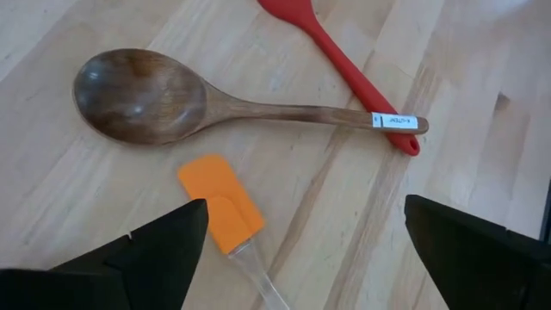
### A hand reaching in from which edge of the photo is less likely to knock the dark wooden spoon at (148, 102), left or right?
Right

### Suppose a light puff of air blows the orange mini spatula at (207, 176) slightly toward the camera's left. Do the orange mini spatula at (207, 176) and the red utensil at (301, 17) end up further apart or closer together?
Further apart

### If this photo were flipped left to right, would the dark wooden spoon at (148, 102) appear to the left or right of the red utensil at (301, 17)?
Right

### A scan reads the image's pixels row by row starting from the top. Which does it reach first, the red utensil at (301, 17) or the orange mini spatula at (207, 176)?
The red utensil

